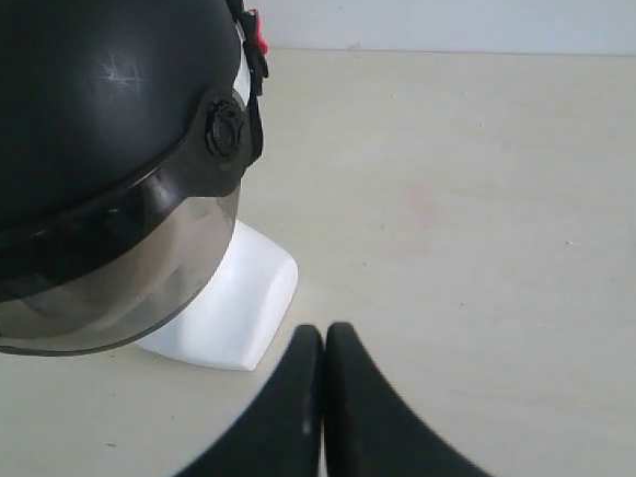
1. Estimate depth: pixel (223, 109).
Pixel (223, 109) has a depth from the camera of 28.9 centimeters.
2. Which of pixel (447, 41) or pixel (268, 277) is the shorter distance from the camera?
In the depth comparison of pixel (447, 41) and pixel (268, 277), the closer one is pixel (268, 277).
3. From the camera, how far is pixel (621, 387)?
Pixel (621, 387) sits 45.5 centimeters from the camera.
4. Give me the range from the camera to pixel (113, 262).
The range from the camera to pixel (113, 262) is 27.2 centimeters.
5. How far are pixel (223, 109) and pixel (268, 277) from each other?
The real-world distance between pixel (223, 109) and pixel (268, 277) is approximately 24.1 centimeters.
6. How far does the camera sit from pixel (370, 192)?
Looking through the camera, pixel (370, 192) is about 63.2 centimeters away.
